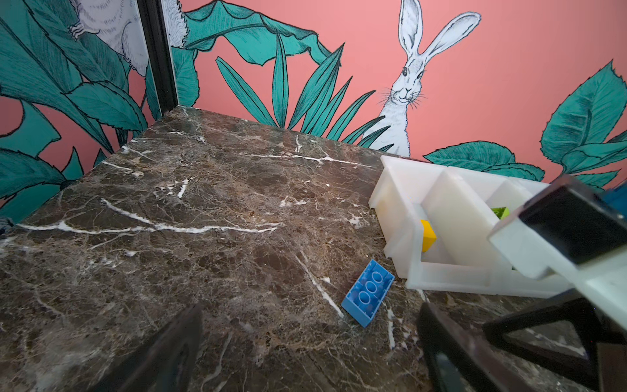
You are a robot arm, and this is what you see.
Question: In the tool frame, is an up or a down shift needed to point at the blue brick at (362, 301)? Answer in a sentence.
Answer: For pointing at the blue brick at (362, 301), the required vertical shift in gripper coordinates is down.

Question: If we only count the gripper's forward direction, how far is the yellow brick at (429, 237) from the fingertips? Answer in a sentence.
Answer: Ignoring sideways offset, the yellow brick at (429, 237) is ahead of the fingertips along the tool axis by 18.2 centimetres.

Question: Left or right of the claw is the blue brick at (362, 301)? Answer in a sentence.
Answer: To grasp the blue brick at (362, 301), the jaws have to slide right.

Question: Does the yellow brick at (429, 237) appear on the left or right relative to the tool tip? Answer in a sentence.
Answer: With the gripper as reference, the yellow brick at (429, 237) sits to the right.

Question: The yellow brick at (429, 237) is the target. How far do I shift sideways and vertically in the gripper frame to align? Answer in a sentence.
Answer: In the gripper's frame, pointing the fingers straight at the yellow brick at (429, 237) calls for a shift of 17.4 centimetres right and 10.7 centimetres down.

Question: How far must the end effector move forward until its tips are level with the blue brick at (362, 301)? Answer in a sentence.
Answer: The remaining forward travel before the fingers are even with the blue brick at (362, 301) is 10.2 centimetres.

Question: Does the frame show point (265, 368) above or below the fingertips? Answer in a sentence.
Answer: In the frame, point (265, 368) is below the fingertips.

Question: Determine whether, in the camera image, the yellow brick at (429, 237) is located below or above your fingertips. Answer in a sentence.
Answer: In the camera image, the yellow brick at (429, 237) is above the fingertips.

